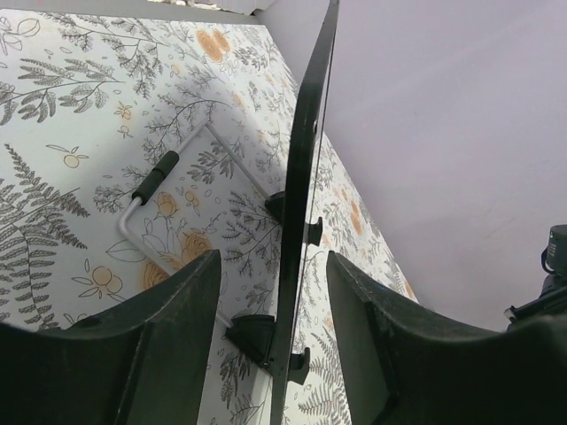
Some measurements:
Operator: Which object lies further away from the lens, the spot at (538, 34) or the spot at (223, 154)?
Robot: spot at (538, 34)
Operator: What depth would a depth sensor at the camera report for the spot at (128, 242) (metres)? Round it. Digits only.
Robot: 0.20
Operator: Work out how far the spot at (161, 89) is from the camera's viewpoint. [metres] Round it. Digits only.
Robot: 0.28
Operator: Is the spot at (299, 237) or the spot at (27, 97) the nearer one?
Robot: spot at (299, 237)
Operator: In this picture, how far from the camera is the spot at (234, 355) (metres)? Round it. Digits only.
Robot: 0.24
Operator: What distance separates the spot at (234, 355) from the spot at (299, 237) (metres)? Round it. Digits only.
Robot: 0.17
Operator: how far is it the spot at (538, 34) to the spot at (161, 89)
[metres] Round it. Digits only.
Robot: 0.59
